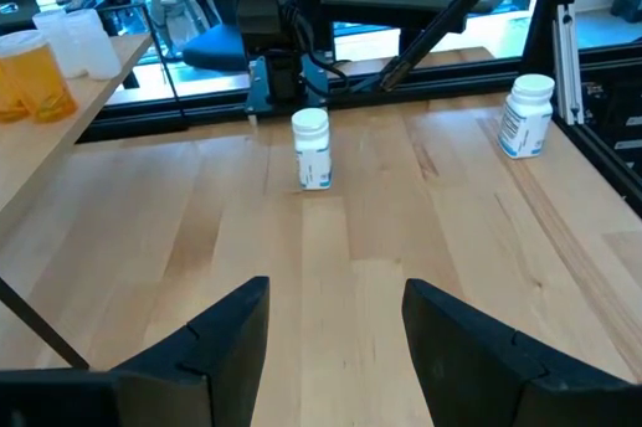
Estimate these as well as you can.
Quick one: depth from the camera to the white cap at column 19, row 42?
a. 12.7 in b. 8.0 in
a

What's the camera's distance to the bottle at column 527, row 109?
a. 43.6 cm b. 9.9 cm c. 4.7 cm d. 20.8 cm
a

